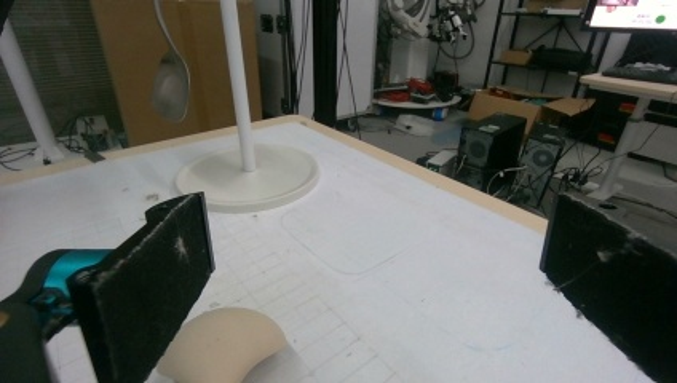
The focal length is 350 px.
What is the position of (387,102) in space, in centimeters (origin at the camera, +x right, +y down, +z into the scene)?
(38.8, -71.0, 281.4)

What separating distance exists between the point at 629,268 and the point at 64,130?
2722 mm

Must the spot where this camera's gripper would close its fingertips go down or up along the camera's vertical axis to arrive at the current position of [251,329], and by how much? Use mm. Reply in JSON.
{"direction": "down", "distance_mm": 86}

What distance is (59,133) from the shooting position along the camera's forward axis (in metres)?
2.10

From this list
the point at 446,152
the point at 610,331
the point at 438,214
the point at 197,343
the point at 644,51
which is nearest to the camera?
the point at 610,331

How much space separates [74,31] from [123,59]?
773 millimetres

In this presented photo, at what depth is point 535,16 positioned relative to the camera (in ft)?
8.90

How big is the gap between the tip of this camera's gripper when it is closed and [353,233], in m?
0.30

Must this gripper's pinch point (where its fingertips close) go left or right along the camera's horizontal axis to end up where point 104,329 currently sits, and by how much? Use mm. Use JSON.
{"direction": "left", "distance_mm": 44}

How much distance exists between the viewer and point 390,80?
3083mm

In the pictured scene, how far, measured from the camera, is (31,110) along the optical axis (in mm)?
1831

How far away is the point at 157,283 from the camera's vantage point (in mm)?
66

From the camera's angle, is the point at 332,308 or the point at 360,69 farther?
the point at 360,69

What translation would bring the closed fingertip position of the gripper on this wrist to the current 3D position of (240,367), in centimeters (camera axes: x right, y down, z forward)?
(-6.8, 9.9, 9.3)

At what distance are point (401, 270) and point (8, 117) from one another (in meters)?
2.81

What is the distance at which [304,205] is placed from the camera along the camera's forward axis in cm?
46.2

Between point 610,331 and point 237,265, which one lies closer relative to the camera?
point 610,331

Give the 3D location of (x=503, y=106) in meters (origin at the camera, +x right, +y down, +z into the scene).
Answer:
(1.140, -0.586, 2.398)

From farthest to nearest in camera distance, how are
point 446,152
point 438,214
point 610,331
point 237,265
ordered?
point 446,152
point 438,214
point 237,265
point 610,331

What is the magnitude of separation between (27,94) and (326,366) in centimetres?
232.3

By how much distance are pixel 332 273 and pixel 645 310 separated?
0.30 meters

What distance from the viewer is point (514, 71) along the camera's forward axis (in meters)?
2.97

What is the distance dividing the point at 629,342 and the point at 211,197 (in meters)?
0.45

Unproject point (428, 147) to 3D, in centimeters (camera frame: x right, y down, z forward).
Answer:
(61.5, -29.5, 238.9)

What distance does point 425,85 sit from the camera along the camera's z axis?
2.86 meters

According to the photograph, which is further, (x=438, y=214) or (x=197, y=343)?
(x=438, y=214)

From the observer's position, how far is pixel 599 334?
0.29m
